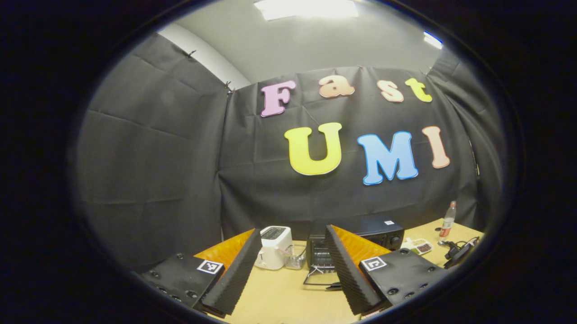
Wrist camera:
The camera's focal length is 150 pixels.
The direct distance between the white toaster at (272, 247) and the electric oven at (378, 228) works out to 38.9 cm.
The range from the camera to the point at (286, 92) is 99.5 cm.
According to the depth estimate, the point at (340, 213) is 70.4 cm from the camera.
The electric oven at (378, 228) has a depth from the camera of 38.9 cm.
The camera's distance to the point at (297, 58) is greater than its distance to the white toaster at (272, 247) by 136.1 cm.
